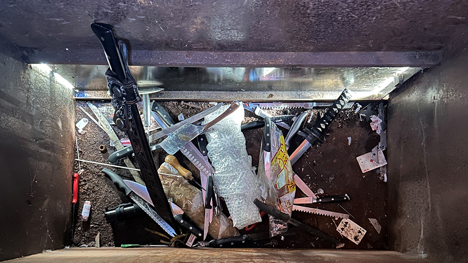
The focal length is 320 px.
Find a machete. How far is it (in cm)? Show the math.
Position in the image: (131, 114)
Opposite edges: (102, 24), (171, 226)
Size in the image = sqrt((171 - 102)^2 + (226 - 24)^2) = 213 px
Real size ≈ 57.2 cm
Depth = focal length * real size / size in the image = 320 * 57.2 / 213 = 85.9 cm
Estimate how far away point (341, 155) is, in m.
1.151
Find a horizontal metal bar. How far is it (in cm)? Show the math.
Position in the image: (241, 60)
Opposite edges: (23, 60), (440, 60)
Size in the image = 440 - 23 = 417 px
Real size ≈ 101.3 cm
Depth = focal length * real size / size in the image = 320 * 101.3 / 417 = 77.7 cm
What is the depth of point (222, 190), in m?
1.063
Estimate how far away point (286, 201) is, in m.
1.079
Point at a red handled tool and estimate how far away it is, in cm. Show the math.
Position in the image: (74, 203)
Opposite edges: (72, 242), (76, 173)
Size in the image = sqrt((76 - 72)^2 + (242 - 173)^2) = 69 px
Real size ≈ 23.7 cm
Depth = focal length * real size / size in the image = 320 * 23.7 / 69 = 109.9 cm
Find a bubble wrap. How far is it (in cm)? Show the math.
Position in the image: (233, 167)
Opposite edges: (220, 108), (246, 225)
Size in the image = sqrt((246 - 220)^2 + (225 - 108)^2) = 120 px
Real size ≈ 40.6 cm
Depth = focal length * real size / size in the image = 320 * 40.6 / 120 = 108.3 cm
